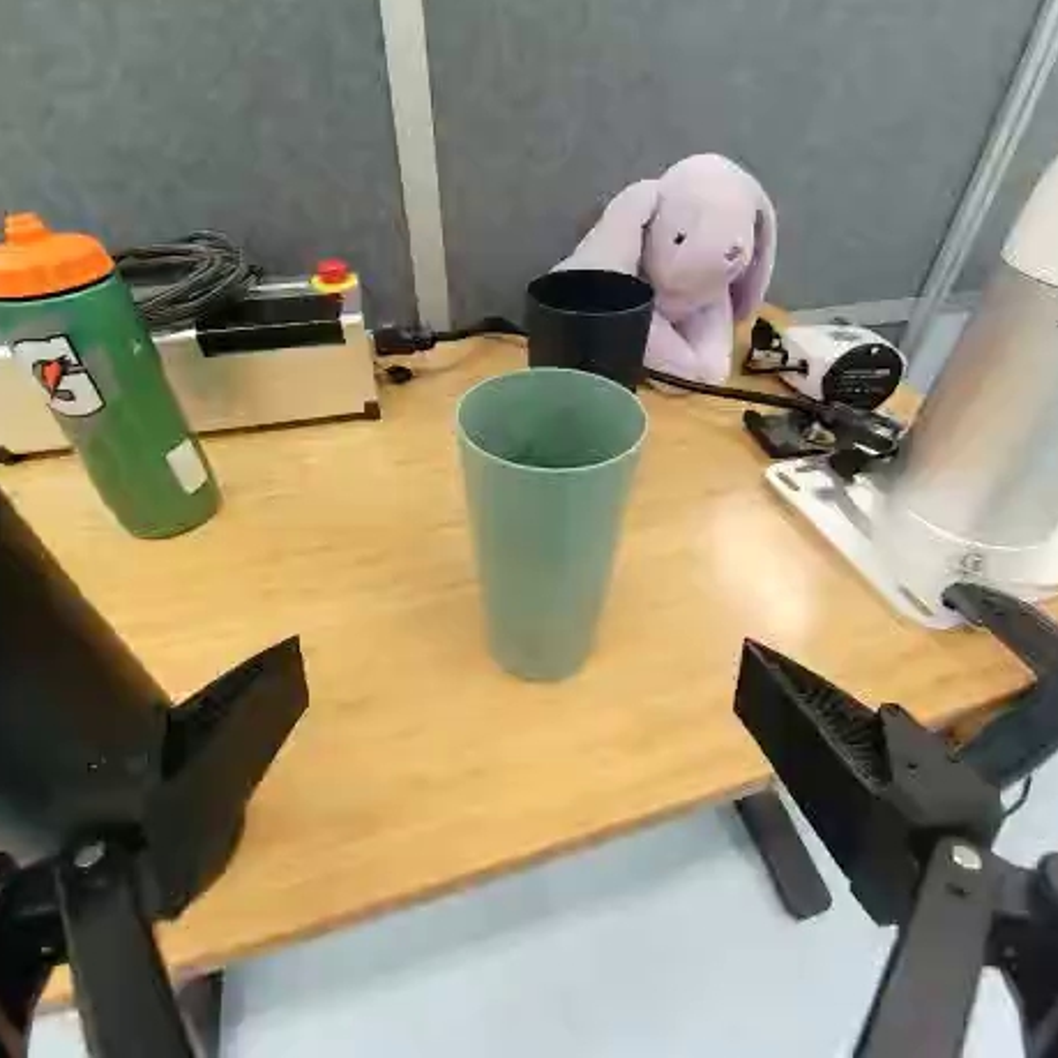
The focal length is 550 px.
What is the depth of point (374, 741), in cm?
30.4
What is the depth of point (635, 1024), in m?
0.73
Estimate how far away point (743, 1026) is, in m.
0.73
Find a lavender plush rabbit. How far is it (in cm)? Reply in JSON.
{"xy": [708, 243], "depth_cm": 50.2}
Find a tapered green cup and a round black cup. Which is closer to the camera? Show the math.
Tapered green cup: pixel (547, 572), depth ≈ 25.7 cm
Round black cup: pixel (588, 333), depth ≈ 34.3 cm
Compare the depths: 25.7 < 34.3
Closer: tapered green cup
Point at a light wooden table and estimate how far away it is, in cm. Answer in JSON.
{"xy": [386, 805], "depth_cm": 27.9}
